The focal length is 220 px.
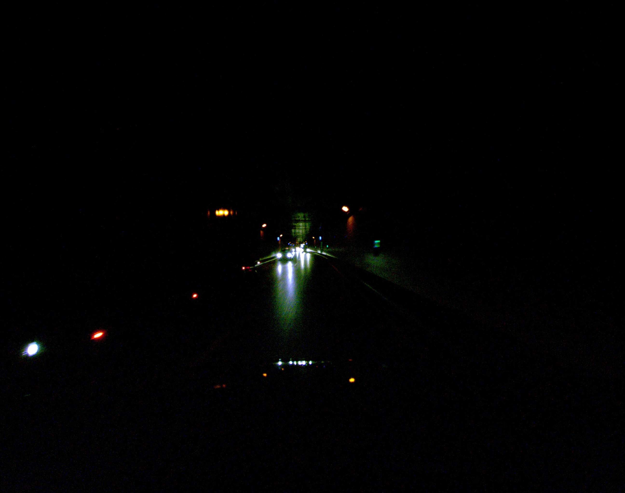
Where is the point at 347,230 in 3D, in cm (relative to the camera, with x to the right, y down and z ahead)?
(274, -144, 1757)

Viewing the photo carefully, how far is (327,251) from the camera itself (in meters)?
35.4

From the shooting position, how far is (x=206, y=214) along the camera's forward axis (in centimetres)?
448

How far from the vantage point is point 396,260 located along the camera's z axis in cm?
730

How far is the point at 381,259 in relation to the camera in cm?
905

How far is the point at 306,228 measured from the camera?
117 feet

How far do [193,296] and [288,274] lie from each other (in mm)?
9634

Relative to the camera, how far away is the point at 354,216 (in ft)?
48.1

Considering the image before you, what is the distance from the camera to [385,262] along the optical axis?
27.8 feet

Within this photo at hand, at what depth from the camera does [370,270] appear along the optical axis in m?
10.7

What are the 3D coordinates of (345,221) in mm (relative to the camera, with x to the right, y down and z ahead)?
(2704, -2388, 18910)

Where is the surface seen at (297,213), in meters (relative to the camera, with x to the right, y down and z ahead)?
(-1.40, -3.11, 19.24)

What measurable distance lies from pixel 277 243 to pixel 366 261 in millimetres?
32739

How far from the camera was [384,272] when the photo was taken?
341 inches
